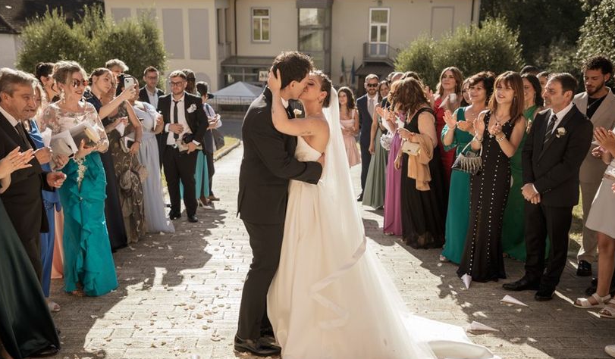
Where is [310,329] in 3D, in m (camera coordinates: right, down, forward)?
(0.02, 1.11, 4.36)

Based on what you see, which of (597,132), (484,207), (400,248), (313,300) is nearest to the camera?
(313,300)

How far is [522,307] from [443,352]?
1.56 metres

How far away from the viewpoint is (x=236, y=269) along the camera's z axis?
6.83 metres

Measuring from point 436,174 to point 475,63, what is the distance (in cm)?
2181

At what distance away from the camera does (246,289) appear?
15.4 ft

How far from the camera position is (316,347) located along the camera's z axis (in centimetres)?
431

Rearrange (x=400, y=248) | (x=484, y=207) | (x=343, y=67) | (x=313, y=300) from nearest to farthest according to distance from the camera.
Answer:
(x=313, y=300) → (x=484, y=207) → (x=400, y=248) → (x=343, y=67)

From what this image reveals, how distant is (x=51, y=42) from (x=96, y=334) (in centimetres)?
2630

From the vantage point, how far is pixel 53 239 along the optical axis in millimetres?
5488

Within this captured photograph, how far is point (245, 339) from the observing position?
4763 millimetres

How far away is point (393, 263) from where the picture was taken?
7164mm

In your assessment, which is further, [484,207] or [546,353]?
[484,207]

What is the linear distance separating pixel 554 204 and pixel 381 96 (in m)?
6.04

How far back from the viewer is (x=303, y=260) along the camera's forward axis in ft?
14.6

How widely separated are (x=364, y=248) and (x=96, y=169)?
3.16 metres

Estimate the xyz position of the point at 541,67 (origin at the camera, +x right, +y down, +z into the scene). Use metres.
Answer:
(15.72, -7.56, 39.76)

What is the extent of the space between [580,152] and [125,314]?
4.55 metres

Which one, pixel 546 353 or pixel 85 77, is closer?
pixel 546 353

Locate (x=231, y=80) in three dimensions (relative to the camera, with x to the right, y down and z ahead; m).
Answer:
(-4.88, -6.37, 37.49)

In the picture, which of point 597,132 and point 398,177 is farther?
point 398,177

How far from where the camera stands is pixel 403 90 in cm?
739

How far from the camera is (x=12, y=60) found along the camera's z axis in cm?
3900
